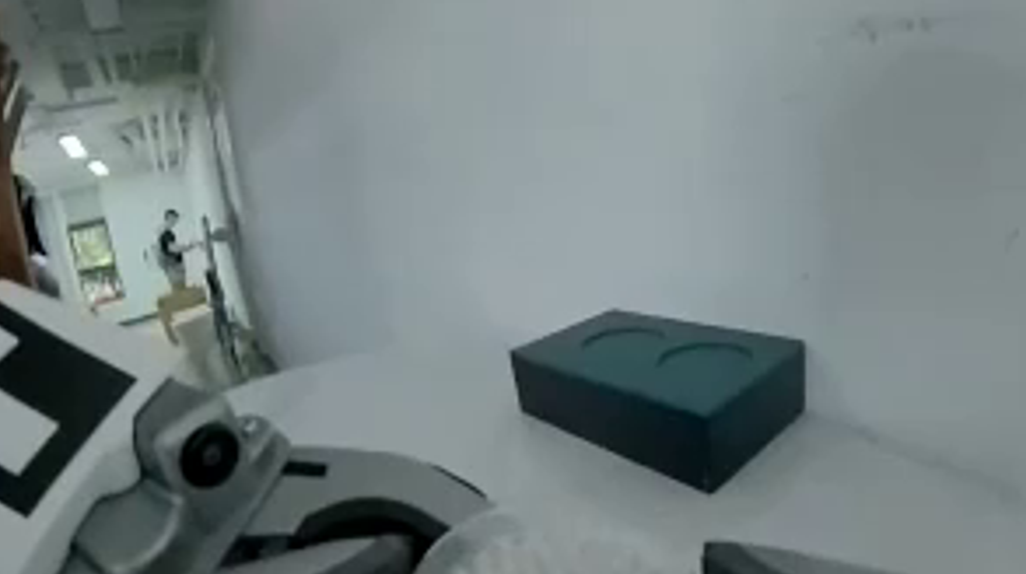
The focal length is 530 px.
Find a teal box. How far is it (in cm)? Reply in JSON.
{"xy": [656, 386], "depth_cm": 39.7}
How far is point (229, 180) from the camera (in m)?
2.724
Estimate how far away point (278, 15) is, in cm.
141.6
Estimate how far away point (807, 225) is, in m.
0.401
